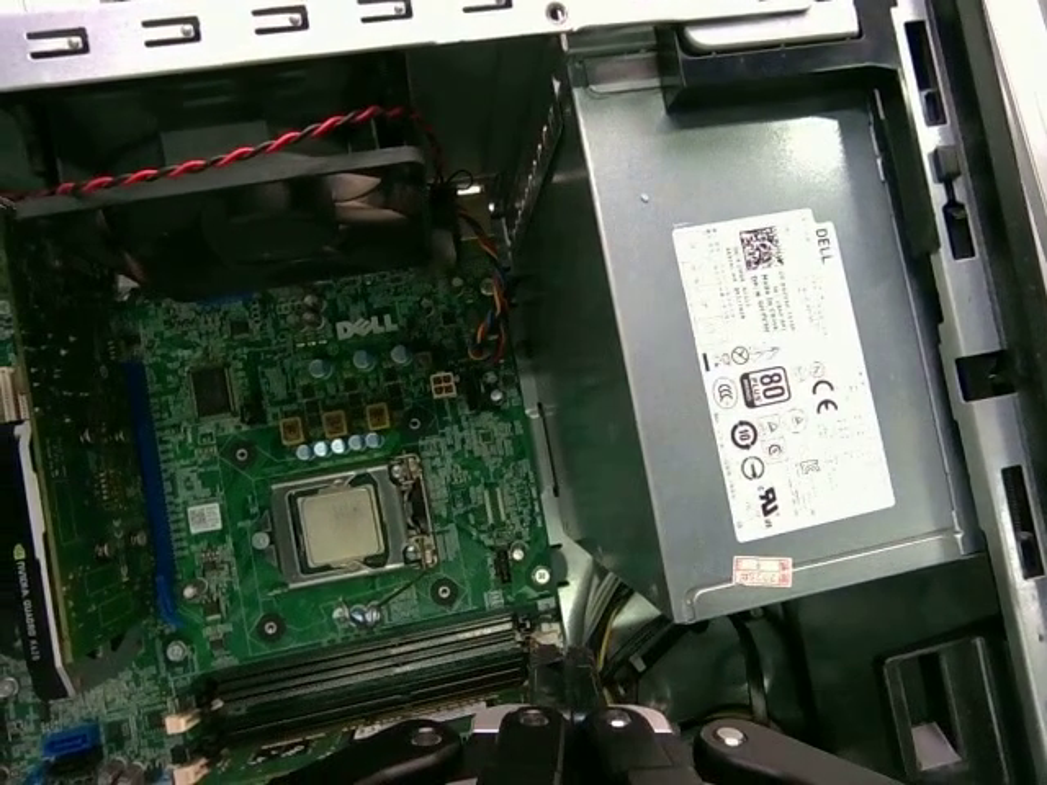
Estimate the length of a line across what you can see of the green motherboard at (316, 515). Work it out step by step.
Actual size ≈ 18.3 cm
Opposite edges: (48, 515), (540, 515)
Size in pixels = 540 − 48 = 492 px
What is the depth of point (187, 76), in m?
0.135
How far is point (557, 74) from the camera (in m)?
0.163
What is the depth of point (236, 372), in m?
0.280
